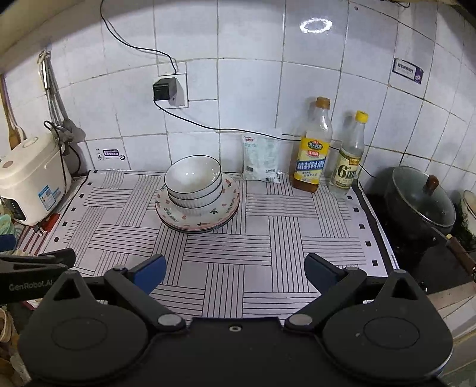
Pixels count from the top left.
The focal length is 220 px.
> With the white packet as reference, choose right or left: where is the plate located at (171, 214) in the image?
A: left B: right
A
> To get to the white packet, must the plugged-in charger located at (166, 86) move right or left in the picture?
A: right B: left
A
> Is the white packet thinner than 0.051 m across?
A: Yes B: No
B
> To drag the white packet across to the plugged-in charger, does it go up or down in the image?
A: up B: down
A
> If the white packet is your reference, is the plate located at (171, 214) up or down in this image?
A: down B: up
A
